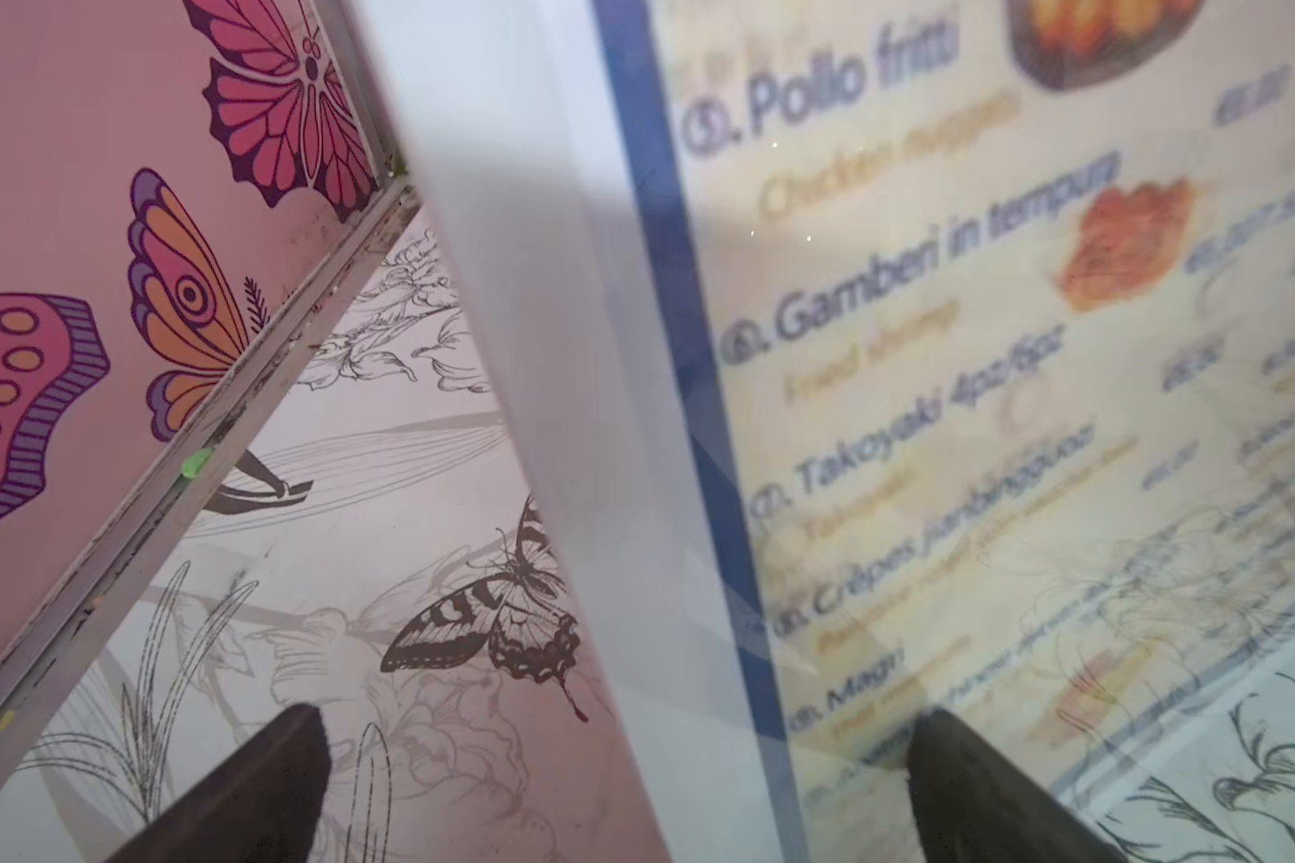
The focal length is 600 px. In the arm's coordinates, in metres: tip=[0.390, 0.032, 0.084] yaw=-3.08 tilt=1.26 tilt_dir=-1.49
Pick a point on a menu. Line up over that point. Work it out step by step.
Menu: at (1061, 157)
Spot straight below the gripper: (649, 853)
Offset right in the image ~ 0.053 m
Offset up in the image ~ 0.030 m
Image right, in the arm's axes = (cos(yaw), sin(yaw)) = (cos(-3.08), sin(-3.08)) = (-0.998, -0.062)
Image up, in the arm's axes = (-sin(yaw), cos(yaw)) = (0.062, -0.998)
Move = offset right * image right + offset up * image up = 0.053 * (-0.998, -0.062) + 0.030 * (0.062, -0.998) = (-0.051, -0.033) m
New position = tip + move = (0.390, 0.032) + (-0.051, -0.033) = (0.339, -0.001) m
Length of the move = sqrt((-0.051)**2 + (-0.033)**2) = 0.061 m
Lined up before moving (within 0.02 m)? 0.061 >= 0.02, so no
